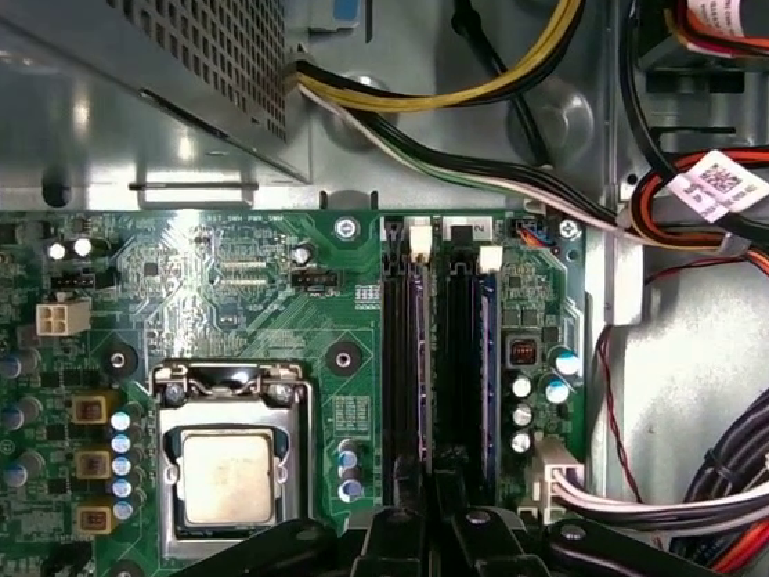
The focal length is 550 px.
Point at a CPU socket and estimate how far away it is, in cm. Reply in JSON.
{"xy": [235, 425], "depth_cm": 17.9}
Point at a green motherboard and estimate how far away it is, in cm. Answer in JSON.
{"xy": [94, 314], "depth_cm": 18.2}
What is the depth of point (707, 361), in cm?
19.9
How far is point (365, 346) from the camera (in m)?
0.183
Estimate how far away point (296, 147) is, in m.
0.165
